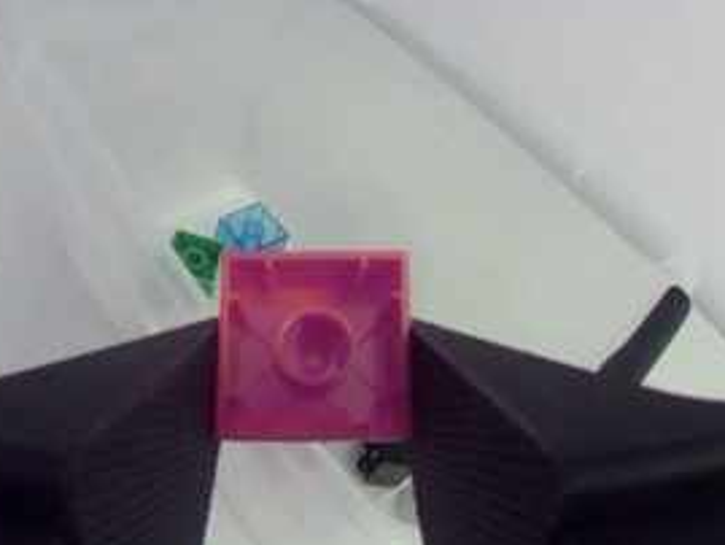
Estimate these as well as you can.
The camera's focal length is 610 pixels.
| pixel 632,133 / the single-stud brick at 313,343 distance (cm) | 48 |
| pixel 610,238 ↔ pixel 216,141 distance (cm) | 25 |
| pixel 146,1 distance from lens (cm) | 27 |
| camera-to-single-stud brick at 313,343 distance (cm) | 10 |
